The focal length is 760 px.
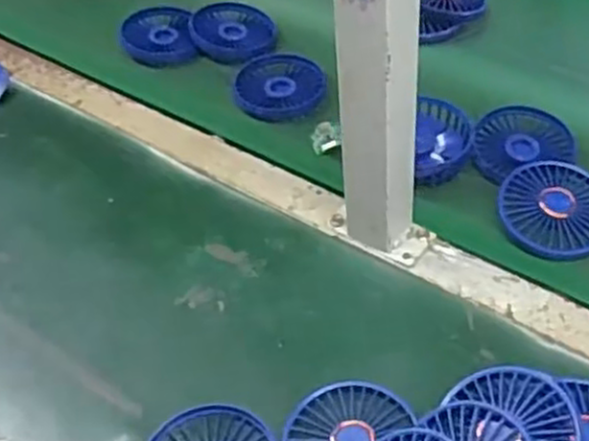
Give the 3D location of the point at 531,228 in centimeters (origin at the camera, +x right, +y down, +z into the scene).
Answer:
(17.9, 0.6, 57.0)

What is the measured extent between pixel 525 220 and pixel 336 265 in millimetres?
148

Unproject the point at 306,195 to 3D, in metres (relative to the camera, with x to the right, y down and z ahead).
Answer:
(0.010, -0.021, 0.622)

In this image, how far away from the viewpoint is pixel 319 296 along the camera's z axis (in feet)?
1.851

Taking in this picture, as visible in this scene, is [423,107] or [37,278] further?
[423,107]

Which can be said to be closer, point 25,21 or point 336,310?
point 336,310

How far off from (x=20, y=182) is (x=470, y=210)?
1.237 ft

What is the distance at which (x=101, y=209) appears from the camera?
2.066 feet

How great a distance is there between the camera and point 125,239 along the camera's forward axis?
60.5 cm

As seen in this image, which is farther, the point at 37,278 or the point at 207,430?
the point at 37,278

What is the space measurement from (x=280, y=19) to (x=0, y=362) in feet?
1.401

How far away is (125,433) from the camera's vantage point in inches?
19.42

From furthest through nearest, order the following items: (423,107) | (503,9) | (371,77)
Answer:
(503,9)
(423,107)
(371,77)

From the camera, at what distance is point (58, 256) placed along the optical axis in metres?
0.601

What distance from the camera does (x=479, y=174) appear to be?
24.46 inches

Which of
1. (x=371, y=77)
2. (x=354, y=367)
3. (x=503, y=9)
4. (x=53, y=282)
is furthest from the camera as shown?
(x=503, y=9)

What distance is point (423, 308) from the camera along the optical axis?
547 millimetres

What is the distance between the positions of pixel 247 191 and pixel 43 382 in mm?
215

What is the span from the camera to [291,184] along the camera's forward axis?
63.0 centimetres

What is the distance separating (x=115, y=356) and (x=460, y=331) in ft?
0.788

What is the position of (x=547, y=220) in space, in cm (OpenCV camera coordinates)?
(19.2, 0.0, 57.2)

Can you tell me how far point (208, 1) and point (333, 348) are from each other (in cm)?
44.3

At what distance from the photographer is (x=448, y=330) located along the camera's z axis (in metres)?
0.533
